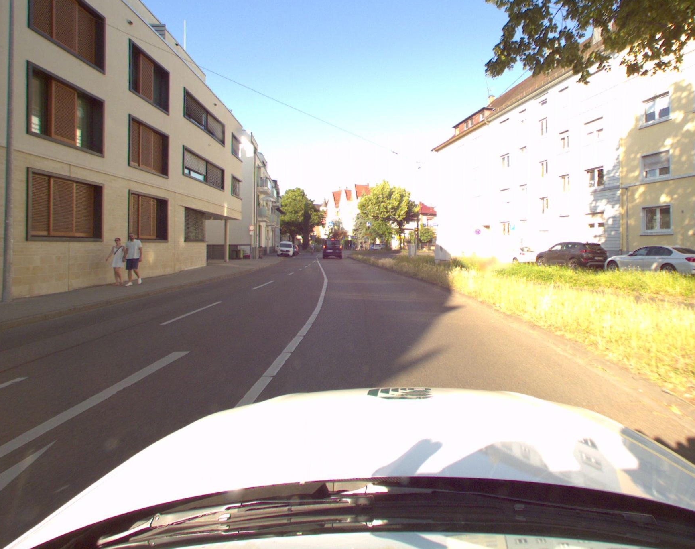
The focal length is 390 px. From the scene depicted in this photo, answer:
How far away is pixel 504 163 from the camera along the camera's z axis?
33649 millimetres

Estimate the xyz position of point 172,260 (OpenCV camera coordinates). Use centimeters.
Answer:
(-836, -74, 2023)

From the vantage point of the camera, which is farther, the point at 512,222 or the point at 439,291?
the point at 512,222

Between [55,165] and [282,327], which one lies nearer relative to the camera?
[282,327]

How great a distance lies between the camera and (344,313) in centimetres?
878

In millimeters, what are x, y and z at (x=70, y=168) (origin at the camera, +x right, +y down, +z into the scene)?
(-8832, -3433, 13531)

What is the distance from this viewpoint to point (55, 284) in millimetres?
13299

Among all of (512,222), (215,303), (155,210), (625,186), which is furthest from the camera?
(512,222)

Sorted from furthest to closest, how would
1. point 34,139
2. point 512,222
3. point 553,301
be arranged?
point 512,222
point 34,139
point 553,301

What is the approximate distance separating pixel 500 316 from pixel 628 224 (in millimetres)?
19168

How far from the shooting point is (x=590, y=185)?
2405cm

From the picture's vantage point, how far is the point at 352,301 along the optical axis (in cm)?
1050

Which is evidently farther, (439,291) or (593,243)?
(593,243)

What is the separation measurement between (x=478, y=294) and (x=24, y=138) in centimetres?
1330

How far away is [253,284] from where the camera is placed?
53.6 feet

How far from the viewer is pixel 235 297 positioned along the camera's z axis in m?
12.6

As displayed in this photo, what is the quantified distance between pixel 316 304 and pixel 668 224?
20.7m

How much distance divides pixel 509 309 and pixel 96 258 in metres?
14.2

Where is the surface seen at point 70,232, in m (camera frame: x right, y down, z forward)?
(-8.96, -1.42, 13.97)

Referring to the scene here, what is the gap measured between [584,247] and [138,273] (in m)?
20.8

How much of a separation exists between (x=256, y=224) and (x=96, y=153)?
84.2ft

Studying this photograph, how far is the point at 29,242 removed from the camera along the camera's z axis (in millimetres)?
12330

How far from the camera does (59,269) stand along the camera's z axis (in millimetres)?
13457
